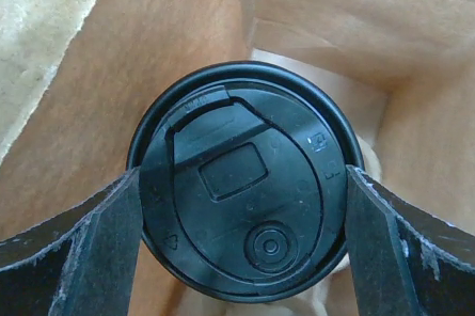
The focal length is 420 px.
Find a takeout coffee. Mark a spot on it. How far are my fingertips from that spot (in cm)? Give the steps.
Where the fingertips would meet: pixel (245, 177), depth ≈ 14.9 cm
Takeout coffee: pixel (244, 177), depth ≈ 13.9 cm
Ahead = object depth - fingertip depth = 13.9 - 14.9 = -1.0 cm
Right of the fingertips ≈ 0.0 cm
Down from the fingertips ≈ -0.1 cm
Total distance = sqrt(ahead^2 + right^2 + down^2) = sqrt((-1.0)^2 + 0.0^2 + (-0.1)^2) = 1.0 cm
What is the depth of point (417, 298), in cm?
8.1
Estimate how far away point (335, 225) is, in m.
0.138
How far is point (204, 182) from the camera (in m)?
0.139
